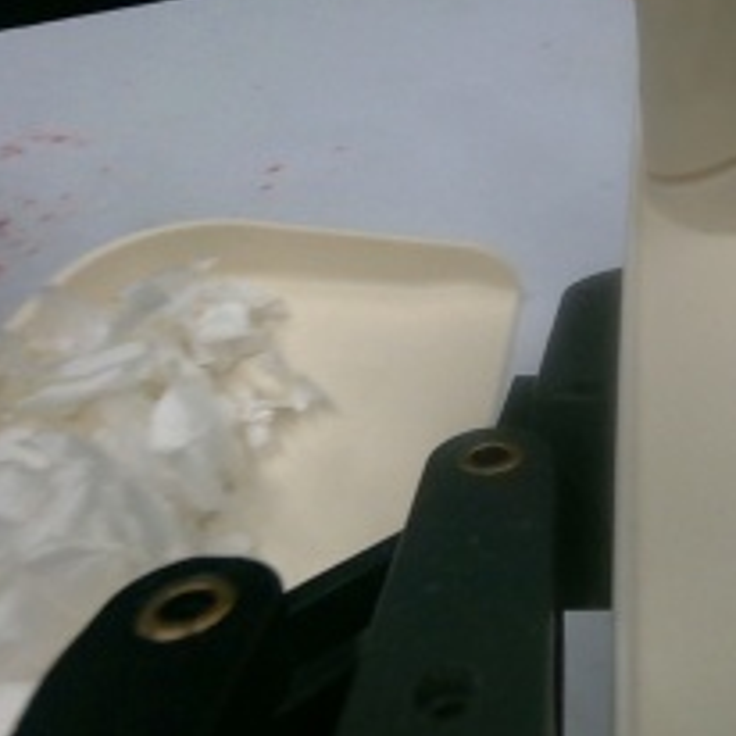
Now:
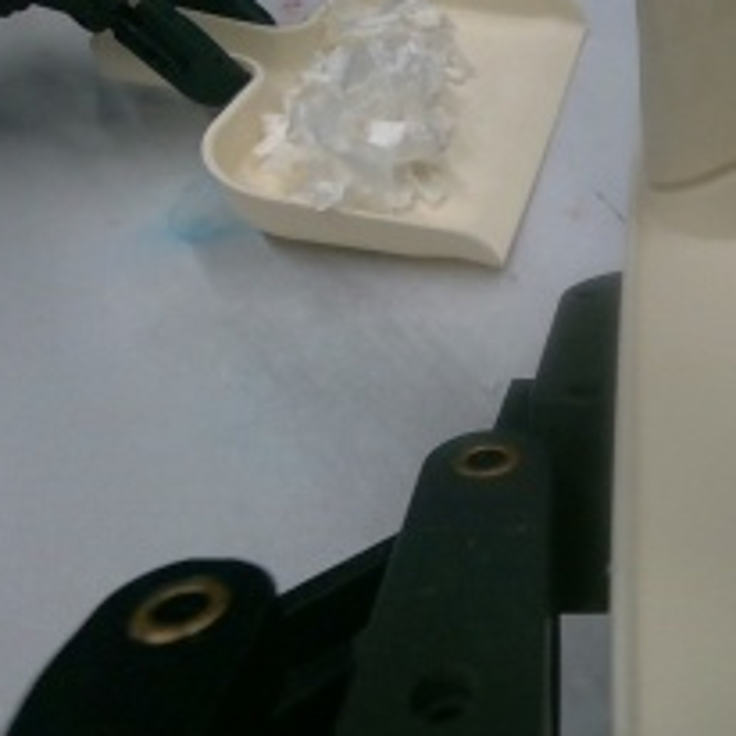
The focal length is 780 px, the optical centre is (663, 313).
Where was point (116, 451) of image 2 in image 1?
out of view
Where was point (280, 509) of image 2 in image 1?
out of view
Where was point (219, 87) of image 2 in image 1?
out of view
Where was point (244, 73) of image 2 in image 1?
out of view
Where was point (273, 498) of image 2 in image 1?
out of view
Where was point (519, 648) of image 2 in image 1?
on the gripper
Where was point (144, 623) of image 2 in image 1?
on the gripper
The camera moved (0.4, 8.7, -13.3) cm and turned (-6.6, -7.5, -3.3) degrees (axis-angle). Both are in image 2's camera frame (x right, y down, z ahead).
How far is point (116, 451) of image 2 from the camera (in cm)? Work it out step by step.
Same point in image 1: out of view, so can't triangulate
Depth by eye ~ 20.4 cm
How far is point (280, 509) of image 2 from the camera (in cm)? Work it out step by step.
Same point in image 1: out of view, so can't triangulate
Depth by eye ~ 19.4 cm
